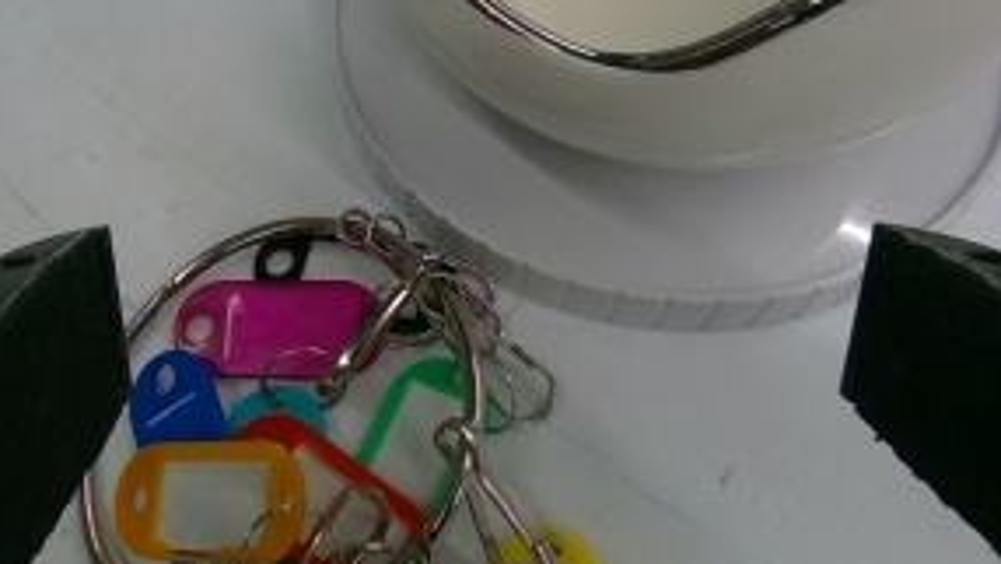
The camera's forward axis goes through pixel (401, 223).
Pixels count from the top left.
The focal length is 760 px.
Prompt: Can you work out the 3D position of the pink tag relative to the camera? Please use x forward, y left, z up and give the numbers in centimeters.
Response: (16.6, 2.8, -2.3)

